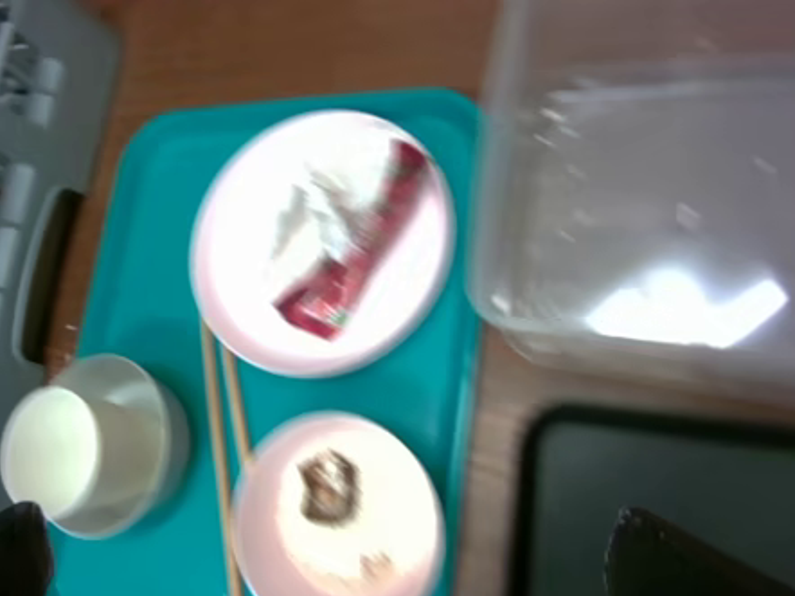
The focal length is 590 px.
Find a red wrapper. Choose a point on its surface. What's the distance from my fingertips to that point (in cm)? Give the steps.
Where the fingertips would meet: at (324, 536), depth ≈ 9.5 cm
Red wrapper: at (317, 305), depth ≈ 38.4 cm
Ahead = object depth - fingertip depth = 38.4 - 9.5 = 28.9 cm
Right of the fingertips ≈ -0.5 cm
Down from the fingertips ≈ -4.6 cm
Total distance = √(ahead² + right² + down²) = √(28.9² + (-0.5)² + (-4.6)²) = 29.3 cm
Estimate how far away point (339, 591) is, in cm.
34.0
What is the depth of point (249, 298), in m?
0.416
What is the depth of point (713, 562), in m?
0.072
